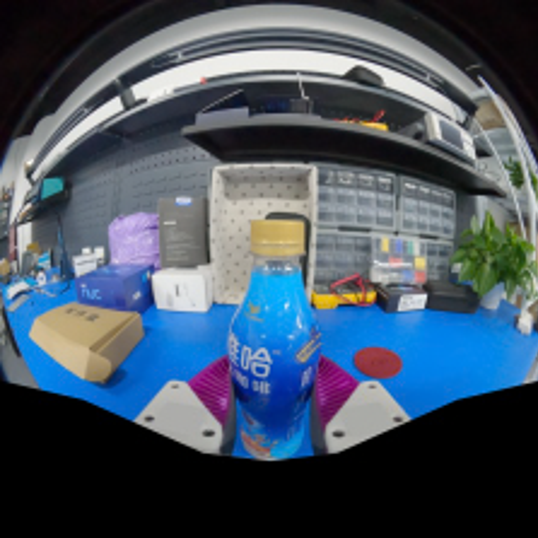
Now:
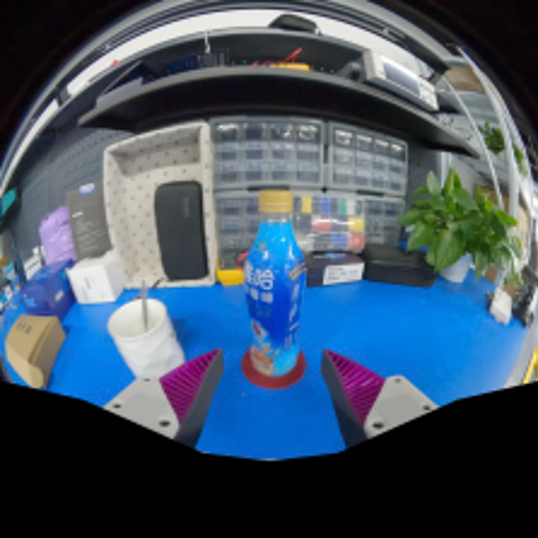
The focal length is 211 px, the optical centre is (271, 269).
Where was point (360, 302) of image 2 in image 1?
[427, 324]
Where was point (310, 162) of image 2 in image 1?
[386, 209]
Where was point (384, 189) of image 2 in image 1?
[439, 233]
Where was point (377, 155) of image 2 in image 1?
[433, 204]
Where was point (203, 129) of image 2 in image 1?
[313, 171]
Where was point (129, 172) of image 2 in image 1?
[230, 196]
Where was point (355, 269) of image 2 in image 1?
[421, 298]
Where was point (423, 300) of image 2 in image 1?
[469, 322]
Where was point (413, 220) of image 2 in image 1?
[461, 258]
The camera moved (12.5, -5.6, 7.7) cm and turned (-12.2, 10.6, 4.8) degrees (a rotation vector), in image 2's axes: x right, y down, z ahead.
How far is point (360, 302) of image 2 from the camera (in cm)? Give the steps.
Same point in image 1: (427, 324)
Lens distortion: too large to triangulate
Depth ≈ 39.7 cm
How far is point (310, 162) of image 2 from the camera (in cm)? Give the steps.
Same point in image 1: (386, 209)
Lens distortion: too large to triangulate
Depth ≈ 46.7 cm
